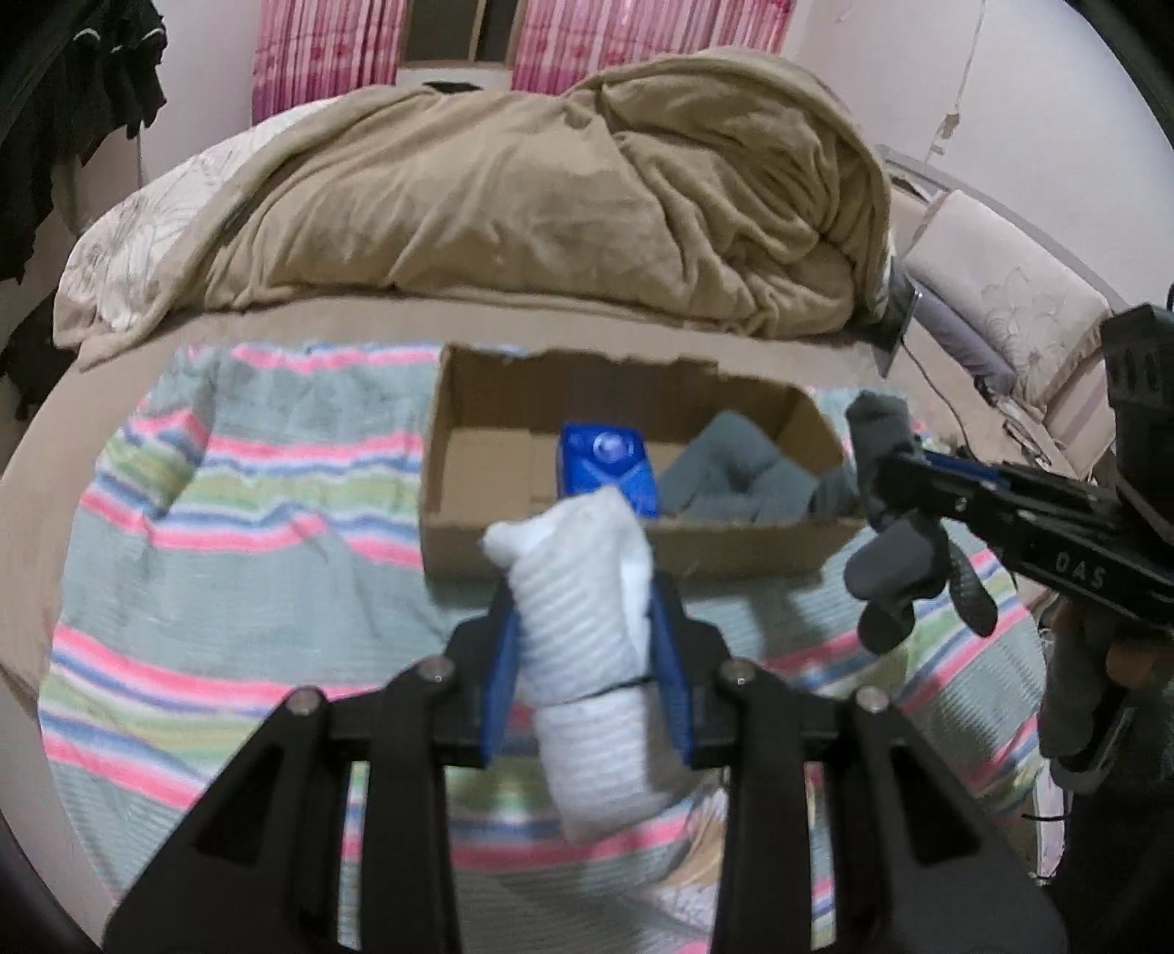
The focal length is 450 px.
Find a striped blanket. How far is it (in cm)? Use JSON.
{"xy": [221, 514], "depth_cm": 21.9}
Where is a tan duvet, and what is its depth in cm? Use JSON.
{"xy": [551, 206], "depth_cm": 41.9}
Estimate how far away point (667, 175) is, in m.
0.45
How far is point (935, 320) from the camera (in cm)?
93.8
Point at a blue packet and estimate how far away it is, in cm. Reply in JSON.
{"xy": [606, 459], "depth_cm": 27.7}
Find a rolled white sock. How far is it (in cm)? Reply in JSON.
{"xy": [588, 661], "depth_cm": 9.1}
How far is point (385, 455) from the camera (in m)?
0.27
